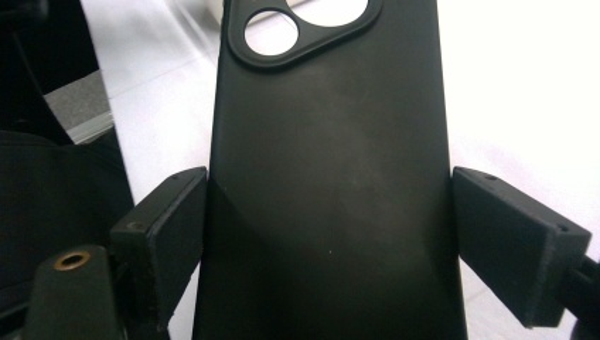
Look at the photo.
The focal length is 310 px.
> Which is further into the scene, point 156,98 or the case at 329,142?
point 156,98
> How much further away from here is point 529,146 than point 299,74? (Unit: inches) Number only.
5.1
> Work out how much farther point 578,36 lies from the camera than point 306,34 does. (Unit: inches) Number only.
7.0
